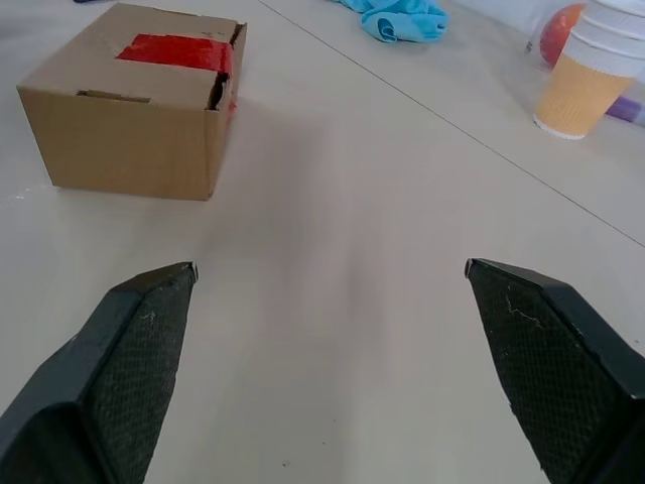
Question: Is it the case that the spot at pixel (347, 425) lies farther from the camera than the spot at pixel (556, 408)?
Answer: yes

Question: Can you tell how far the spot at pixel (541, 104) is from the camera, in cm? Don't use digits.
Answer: forty-one centimetres

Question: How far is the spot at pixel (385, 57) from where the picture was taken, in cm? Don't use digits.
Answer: forty-eight centimetres

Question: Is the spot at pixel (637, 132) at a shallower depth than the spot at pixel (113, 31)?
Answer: no

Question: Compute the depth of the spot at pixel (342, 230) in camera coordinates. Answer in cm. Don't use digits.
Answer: twenty-five centimetres

